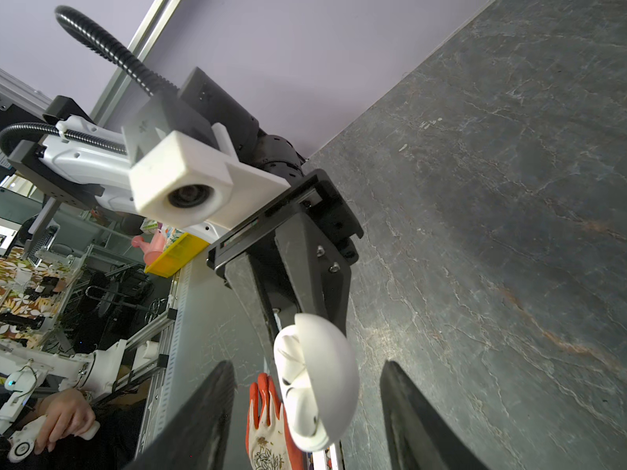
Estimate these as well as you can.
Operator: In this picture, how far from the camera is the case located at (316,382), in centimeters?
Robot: 10.3 centimeters.
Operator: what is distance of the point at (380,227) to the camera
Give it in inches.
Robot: 17.1 inches.
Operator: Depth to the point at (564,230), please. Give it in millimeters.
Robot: 283 millimeters.
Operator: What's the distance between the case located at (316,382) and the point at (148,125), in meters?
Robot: 0.120 meters.
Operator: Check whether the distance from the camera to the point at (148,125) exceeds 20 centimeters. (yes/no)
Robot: No.
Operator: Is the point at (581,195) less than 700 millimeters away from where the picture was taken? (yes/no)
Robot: Yes.
